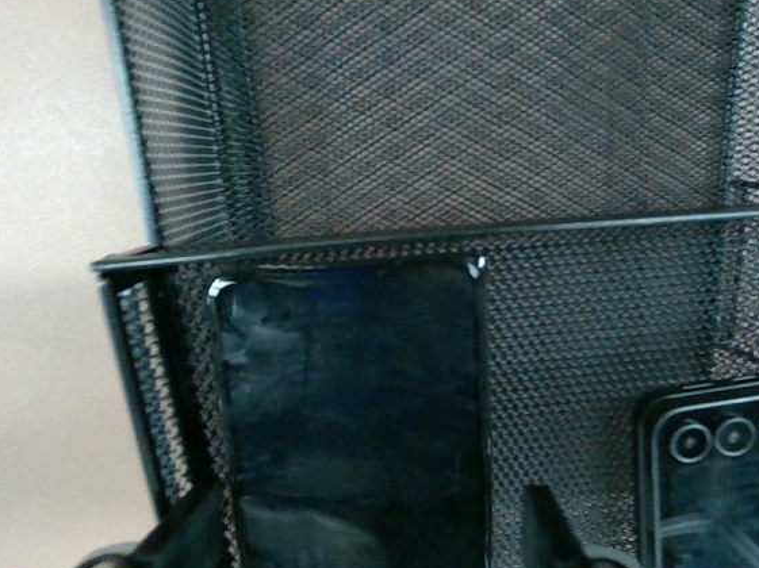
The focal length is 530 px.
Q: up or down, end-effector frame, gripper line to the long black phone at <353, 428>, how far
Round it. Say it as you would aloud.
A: Up three centimetres
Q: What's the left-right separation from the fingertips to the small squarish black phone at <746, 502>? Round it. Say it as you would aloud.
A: Right twelve centimetres
